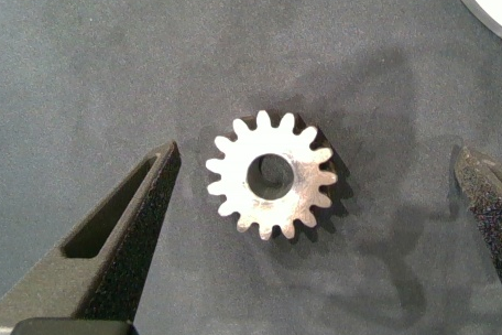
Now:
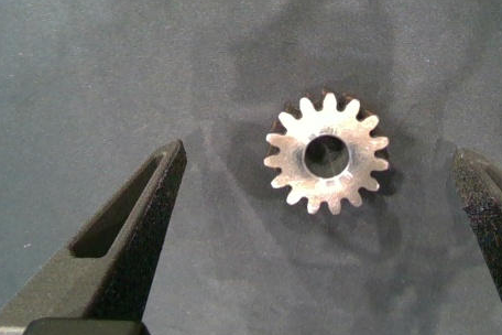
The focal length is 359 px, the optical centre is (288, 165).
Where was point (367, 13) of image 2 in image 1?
[312, 21]
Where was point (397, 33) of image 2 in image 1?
[347, 37]
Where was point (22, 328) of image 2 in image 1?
on the gripper
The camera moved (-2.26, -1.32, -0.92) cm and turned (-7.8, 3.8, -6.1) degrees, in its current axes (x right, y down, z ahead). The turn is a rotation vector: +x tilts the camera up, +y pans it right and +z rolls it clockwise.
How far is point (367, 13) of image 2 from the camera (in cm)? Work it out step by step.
Same point in image 1: (312, 21)
Lens distortion: small
Corrected for the turn = (312, 21) rotated by (7.8, -3.8, 6.1) degrees = (308, -36)
Disparity in x = 308 − 367 = -59 px
Pixels from centre = 308 − 288 = 20 px
Depth = (focal length × move right − pixels from centre × move ahead) ÷ disparity = (359 × (-2.26) − 20 × (-0.92)) ÷ (-59) = (-811.34 − (-18.4)) ÷ (-59) = -792.94 ÷ (-59) = 13.4 cm
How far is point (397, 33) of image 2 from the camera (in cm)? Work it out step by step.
Same point in image 1: (347, 37)
Lens distortion: small
Corrected for the turn = (347, 37) rotated by (7.8, -3.8, 6.1) degrees = (342, -13)
Disparity in x = 342 − 397 = -55 px
Pixels from centre = 342 − 288 = 54 px
Depth = (focal length × move right − pixels from centre × move ahead) ÷ disparity = (359 × (-2.26) − 54 × (-0.92)) ÷ (-55) = (-811.34 − (-49.68)) ÷ (-55) = -761.66 ÷ (-55) = 13.8 cm
